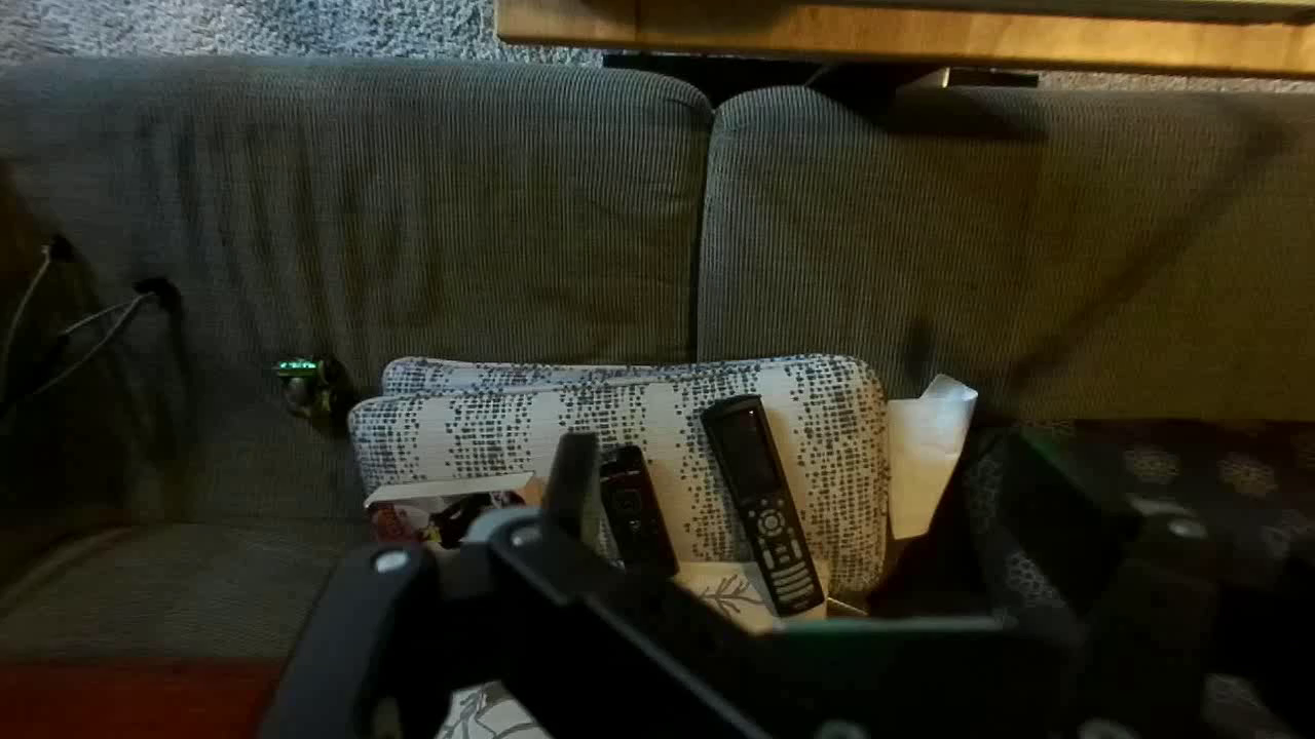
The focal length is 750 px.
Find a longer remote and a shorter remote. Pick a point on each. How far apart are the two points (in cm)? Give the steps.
Longer remote: pixel (764, 502), depth ≈ 74.1 cm
Shorter remote: pixel (638, 507), depth ≈ 74.8 cm
Offset across the image ≈ 12.5 cm
Depth offset = 74.8 − 74.1 = 0.7 cm
Distance = √(offset across the image² + depth offset²) = √(12.5² + 0.7²) = 12.5 cm
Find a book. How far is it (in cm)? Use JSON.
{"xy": [441, 512], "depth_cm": 76.8}
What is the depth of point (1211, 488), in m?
0.777
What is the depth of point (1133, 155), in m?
0.785
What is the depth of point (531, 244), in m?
0.891
